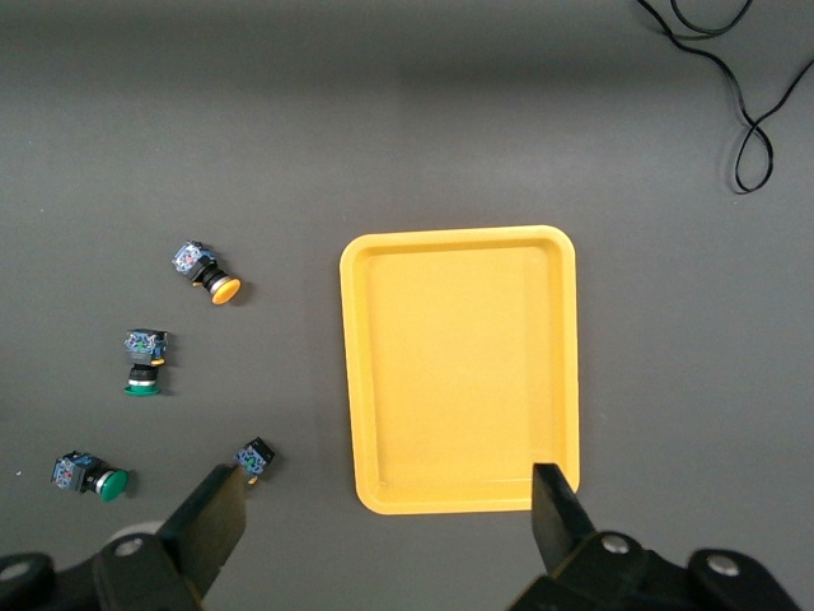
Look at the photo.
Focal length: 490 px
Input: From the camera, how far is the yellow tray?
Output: About 595 mm from the camera.
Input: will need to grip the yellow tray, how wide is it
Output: My estimate is 266 mm.
